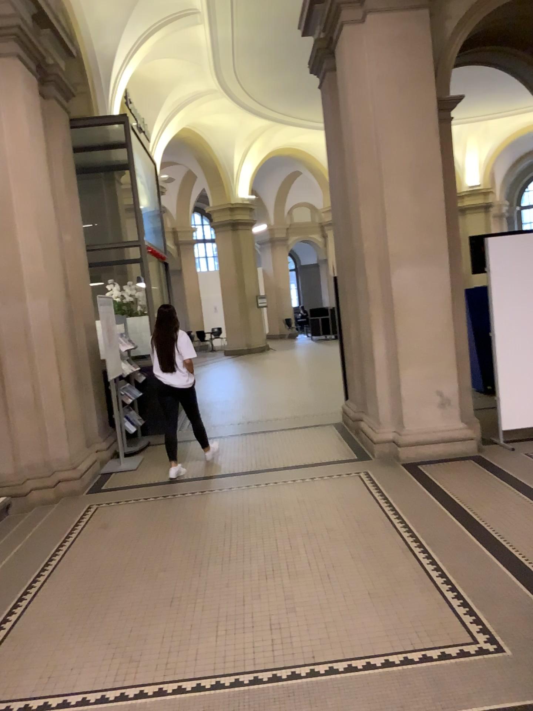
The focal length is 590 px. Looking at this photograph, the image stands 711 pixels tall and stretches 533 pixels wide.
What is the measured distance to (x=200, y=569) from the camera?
356 cm

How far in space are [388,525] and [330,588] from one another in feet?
2.97

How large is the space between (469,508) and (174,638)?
7.20 ft

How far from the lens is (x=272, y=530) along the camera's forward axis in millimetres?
4035

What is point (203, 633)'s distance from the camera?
287cm

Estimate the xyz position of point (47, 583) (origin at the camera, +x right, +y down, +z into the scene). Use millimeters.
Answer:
(-1334, 1390, 3594)

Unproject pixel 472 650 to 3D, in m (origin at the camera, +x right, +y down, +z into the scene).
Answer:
(0.87, 1.26, 2.52)

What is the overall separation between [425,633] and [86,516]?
2.96m

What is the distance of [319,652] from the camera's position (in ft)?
8.60

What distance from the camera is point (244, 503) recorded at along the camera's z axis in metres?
4.62

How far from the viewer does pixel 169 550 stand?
3.90 meters

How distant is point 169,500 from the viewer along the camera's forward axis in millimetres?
4883

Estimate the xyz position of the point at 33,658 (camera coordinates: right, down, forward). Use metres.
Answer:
(-1.11, 1.44, 2.81)

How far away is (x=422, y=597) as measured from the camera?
2.98m

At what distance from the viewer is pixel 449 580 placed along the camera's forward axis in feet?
10.2
